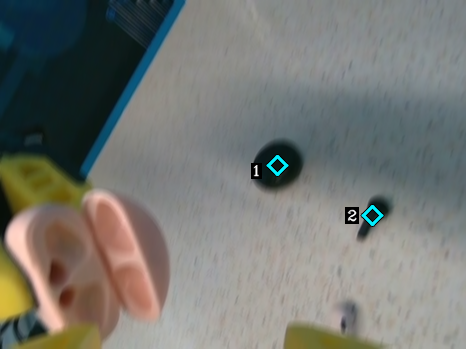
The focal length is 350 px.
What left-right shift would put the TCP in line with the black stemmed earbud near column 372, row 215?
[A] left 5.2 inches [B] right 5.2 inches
B
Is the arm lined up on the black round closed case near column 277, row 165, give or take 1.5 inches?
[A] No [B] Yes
A
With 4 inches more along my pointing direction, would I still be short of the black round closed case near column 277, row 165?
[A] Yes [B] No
A
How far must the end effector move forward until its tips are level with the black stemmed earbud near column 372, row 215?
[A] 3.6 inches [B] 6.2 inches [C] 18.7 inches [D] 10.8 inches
B
